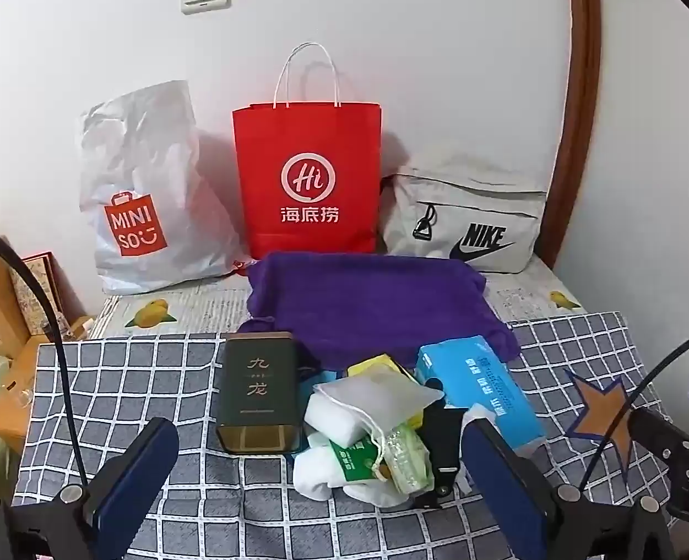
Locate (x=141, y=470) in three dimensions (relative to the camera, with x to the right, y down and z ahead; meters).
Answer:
(-0.054, 0.050, 0.068)

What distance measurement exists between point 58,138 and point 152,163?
0.377m

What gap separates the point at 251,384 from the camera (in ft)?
1.002

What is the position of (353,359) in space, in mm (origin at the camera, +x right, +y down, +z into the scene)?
(12, 95, 398)

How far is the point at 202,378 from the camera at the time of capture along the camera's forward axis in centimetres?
36.9

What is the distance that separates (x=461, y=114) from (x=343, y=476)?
2.246 ft

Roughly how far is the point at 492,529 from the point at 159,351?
1.458 feet

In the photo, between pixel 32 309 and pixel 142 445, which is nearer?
pixel 142 445

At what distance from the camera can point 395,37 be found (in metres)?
0.519

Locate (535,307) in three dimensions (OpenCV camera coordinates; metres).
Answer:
(0.344, 0.039, 0.540)

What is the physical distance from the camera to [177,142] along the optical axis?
1.332 feet

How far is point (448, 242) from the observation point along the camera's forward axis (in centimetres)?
57.0

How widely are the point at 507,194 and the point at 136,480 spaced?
66.6 cm

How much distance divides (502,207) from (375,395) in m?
0.463

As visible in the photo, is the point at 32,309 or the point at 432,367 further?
the point at 32,309

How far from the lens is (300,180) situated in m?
0.525

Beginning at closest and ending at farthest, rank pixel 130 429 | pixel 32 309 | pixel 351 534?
1. pixel 351 534
2. pixel 130 429
3. pixel 32 309

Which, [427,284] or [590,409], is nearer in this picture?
[590,409]

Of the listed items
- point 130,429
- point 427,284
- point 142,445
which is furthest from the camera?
point 427,284

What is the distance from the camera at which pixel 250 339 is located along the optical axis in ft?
1.166

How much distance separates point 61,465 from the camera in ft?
0.775

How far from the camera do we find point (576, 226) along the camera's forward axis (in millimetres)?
708

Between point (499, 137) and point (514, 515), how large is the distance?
77.2cm
